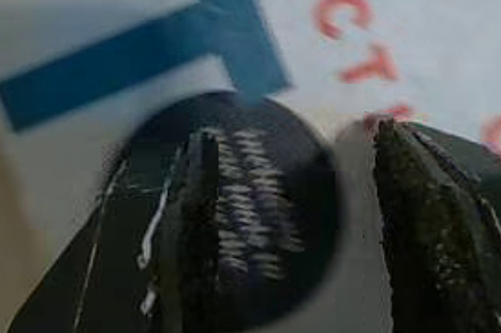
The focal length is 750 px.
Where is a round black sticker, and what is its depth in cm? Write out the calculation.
Location: (277, 211)
Edges: (190, 97), (309, 298)
Apparent span = √((309 − 190)² + (298 − 97)²) = 234 px
Physical span ≈ 3.3 cm
Depth = focal length × physical span ÷ apparent span = 750 × 3.3 ÷ 234 = 10.6 cm
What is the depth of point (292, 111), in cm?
10.7
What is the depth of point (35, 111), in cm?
10.6
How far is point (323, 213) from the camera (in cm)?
10.6
